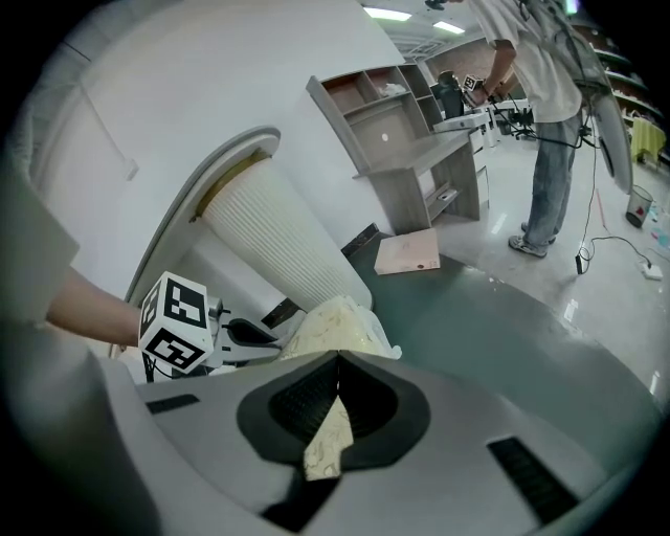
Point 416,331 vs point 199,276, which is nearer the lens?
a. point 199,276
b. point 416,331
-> b.
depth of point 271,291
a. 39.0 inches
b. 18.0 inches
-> a.
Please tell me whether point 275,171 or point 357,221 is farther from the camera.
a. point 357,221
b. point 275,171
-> a.
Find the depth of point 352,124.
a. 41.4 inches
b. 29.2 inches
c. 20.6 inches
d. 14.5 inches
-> b.
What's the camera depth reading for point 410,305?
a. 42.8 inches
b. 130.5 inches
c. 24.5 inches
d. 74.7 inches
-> c.
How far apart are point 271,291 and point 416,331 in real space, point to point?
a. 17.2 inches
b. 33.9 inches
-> b.
